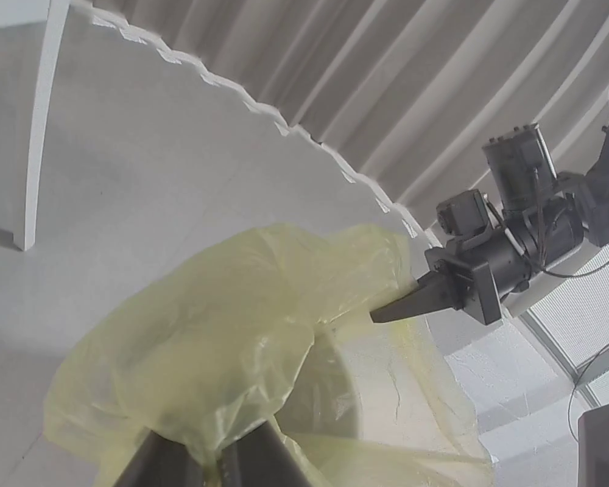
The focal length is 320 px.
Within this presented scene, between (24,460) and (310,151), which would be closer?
(24,460)

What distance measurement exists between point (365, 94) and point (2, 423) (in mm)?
1459

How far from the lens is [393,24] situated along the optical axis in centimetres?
106.8

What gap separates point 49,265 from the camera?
376 mm

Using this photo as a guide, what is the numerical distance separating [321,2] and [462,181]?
0.920m

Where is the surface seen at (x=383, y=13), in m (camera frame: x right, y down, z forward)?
(0.355, -0.851, 1.055)

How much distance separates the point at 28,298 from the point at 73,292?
0.070 meters

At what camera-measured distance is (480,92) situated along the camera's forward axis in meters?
1.154

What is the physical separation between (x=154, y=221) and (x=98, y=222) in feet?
0.380

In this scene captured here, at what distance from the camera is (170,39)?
112.2 centimetres

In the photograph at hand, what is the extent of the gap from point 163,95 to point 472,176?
1.275 meters

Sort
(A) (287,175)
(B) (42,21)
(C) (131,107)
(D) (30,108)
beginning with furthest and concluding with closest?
1. (A) (287,175)
2. (C) (131,107)
3. (D) (30,108)
4. (B) (42,21)

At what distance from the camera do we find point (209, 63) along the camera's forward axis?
3.881 ft

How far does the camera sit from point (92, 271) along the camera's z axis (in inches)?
16.71

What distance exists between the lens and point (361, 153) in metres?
1.377

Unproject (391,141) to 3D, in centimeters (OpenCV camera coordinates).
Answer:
(37.8, -41.3, 131.2)

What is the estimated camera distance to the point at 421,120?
1.269 meters

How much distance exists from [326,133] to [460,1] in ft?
2.528

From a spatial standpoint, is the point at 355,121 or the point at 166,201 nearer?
the point at 166,201

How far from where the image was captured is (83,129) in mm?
580

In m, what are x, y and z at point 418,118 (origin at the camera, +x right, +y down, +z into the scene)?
(0.486, -0.491, 1.255)

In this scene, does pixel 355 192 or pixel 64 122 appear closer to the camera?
pixel 64 122

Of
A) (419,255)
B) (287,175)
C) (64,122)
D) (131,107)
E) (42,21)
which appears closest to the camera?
(42,21)
